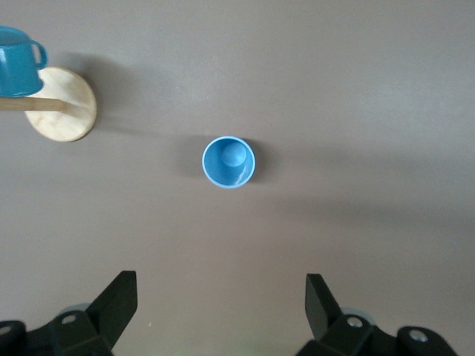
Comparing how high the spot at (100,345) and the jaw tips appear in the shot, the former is lower.
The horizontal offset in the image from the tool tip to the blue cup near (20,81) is 289 mm to the left.
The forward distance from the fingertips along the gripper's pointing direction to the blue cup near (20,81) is 240 mm.
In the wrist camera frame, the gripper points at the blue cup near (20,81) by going up.
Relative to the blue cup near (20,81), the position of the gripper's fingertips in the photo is lower.
